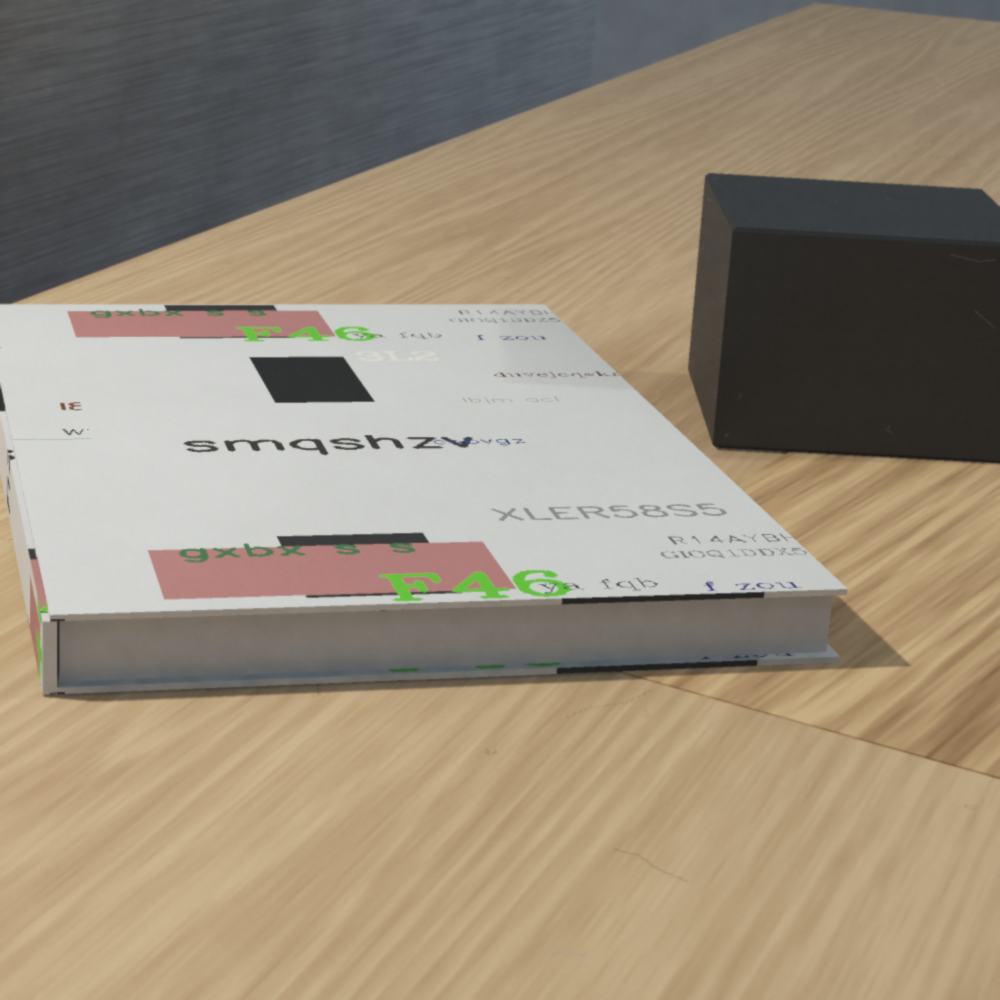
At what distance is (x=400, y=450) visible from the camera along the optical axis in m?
0.428

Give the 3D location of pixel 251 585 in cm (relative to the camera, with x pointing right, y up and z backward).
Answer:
(-3.7, -1.3, -36.0)

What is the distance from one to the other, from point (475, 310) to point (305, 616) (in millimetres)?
183

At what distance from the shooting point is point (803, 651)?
0.378 meters

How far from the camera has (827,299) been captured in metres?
0.473

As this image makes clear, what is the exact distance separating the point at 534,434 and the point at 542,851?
0.143 metres

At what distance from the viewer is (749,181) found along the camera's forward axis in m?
0.515

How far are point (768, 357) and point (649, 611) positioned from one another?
120 mm

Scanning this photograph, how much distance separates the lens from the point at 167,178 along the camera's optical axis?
2.864 feet

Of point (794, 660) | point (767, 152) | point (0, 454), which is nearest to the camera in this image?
point (794, 660)

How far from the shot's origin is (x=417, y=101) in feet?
3.539

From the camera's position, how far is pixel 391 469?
41.7cm

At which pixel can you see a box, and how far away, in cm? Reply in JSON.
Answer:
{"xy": [848, 318], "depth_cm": 47.4}

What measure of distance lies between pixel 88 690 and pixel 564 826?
0.247ft

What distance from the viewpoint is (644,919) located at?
295mm

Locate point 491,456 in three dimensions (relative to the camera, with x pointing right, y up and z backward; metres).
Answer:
(-0.001, 0.008, -0.427)

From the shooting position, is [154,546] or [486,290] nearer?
[154,546]

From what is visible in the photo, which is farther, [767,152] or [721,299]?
[767,152]
